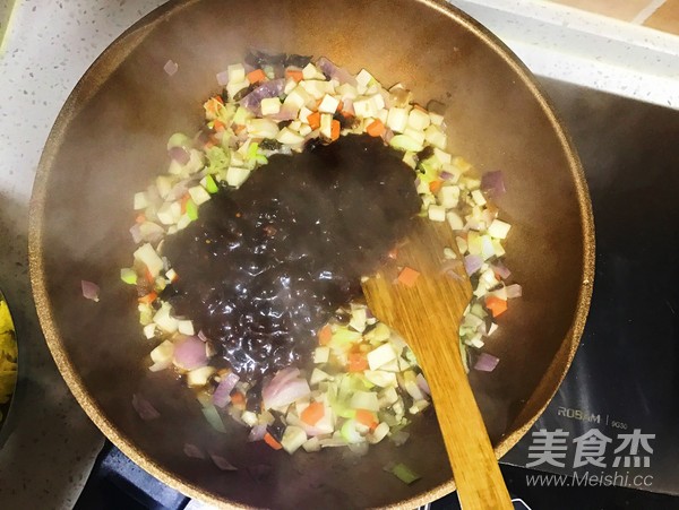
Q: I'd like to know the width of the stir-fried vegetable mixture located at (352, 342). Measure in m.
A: 0.217 meters
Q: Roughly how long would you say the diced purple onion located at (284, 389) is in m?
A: 0.025 meters
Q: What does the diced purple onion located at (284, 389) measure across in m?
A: 0.018 meters
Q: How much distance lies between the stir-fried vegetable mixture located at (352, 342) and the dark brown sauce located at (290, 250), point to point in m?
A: 0.065 meters
